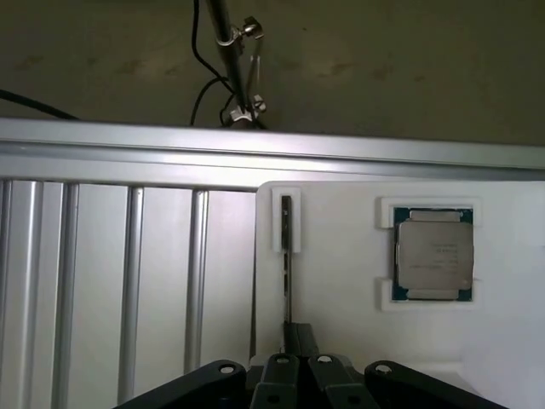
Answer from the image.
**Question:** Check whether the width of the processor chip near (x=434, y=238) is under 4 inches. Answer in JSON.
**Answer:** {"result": true}

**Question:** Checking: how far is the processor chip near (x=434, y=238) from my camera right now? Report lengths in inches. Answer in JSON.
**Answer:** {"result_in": 7.3}

